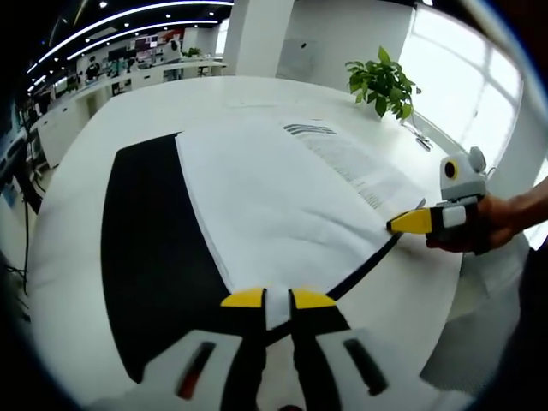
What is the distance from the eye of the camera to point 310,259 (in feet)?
0.49

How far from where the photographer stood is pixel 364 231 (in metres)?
0.18

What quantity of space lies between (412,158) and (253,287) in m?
0.60

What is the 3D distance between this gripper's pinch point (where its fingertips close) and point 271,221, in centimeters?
7.0

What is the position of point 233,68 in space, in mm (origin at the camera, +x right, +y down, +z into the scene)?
(-644, -2068, 2079)

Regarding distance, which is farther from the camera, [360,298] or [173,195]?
[173,195]

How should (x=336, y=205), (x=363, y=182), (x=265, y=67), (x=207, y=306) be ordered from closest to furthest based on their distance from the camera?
(x=207, y=306) → (x=336, y=205) → (x=363, y=182) → (x=265, y=67)

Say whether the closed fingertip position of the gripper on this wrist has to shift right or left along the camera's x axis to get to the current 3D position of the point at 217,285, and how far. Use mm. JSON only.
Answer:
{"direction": "left", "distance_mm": 48}

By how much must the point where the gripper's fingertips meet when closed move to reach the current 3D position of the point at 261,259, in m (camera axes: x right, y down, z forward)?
(-0.015, -0.015, 0.027)

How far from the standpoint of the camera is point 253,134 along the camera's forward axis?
28.3 cm

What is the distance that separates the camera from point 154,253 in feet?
0.41

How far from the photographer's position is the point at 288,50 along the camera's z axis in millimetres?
2503

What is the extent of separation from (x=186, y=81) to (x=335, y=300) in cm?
94.2

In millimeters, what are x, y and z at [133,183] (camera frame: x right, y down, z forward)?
(-176, -27, 170)

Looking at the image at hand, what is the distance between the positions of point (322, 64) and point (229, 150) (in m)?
3.09

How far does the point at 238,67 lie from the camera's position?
2045 mm

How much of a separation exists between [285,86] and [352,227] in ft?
2.75

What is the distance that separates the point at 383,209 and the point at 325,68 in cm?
305.3

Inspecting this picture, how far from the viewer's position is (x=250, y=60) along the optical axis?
80.44 inches

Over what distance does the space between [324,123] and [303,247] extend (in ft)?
1.13

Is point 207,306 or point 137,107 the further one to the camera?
point 137,107

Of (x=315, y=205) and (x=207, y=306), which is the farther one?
(x=315, y=205)

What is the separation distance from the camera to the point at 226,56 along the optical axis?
2.09m

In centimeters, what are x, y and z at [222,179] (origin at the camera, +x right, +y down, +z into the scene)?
(-6.2, -3.0, 19.8)

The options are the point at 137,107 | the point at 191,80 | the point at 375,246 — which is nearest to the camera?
the point at 375,246

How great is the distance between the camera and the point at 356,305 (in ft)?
0.43

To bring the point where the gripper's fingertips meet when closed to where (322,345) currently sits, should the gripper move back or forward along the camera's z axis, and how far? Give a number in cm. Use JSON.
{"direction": "back", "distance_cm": 5.8}
